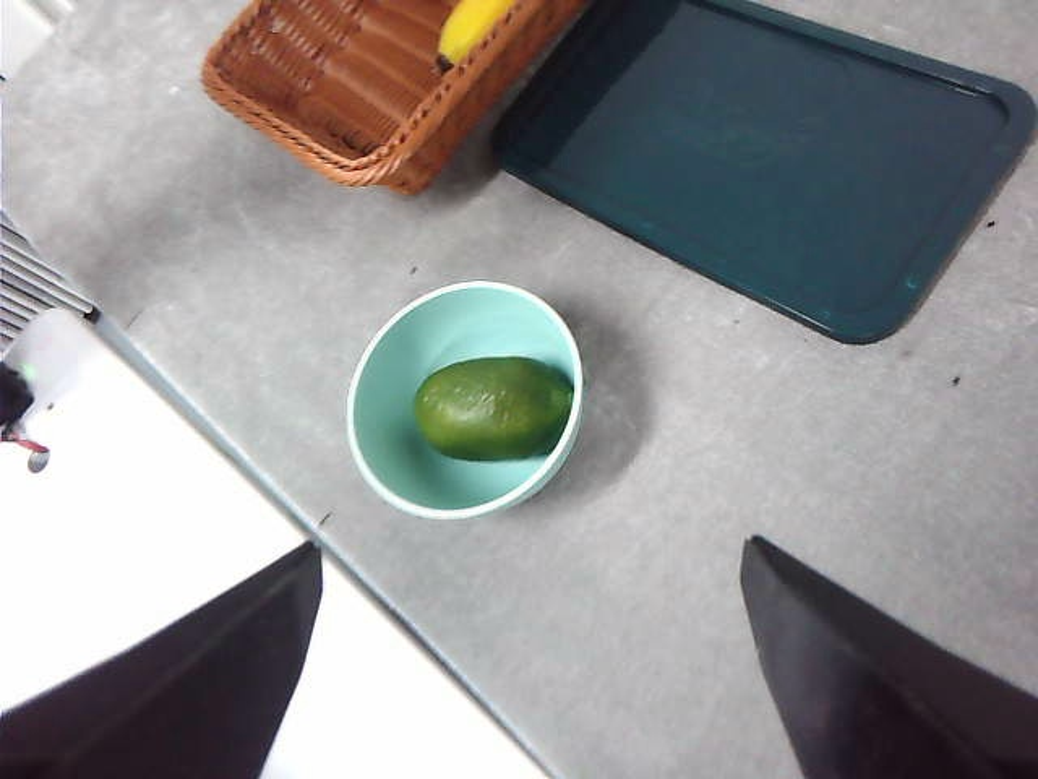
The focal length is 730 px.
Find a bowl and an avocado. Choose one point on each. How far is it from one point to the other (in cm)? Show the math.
Bowl: at (388, 406), depth: about 37.9 cm
Avocado: at (492, 406), depth: about 34.6 cm
Difference in the image plane: about 5.6 cm
Depth difference = 37.9 - 34.6 = 3.3 cm
Distance = sqrt(difference in the image plane^2 + depth difference^2) = sqrt(5.6^2 + 3.3^2) = 6.5 cm
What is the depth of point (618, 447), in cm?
37.7
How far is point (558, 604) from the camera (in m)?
0.359
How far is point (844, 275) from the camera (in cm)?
36.7
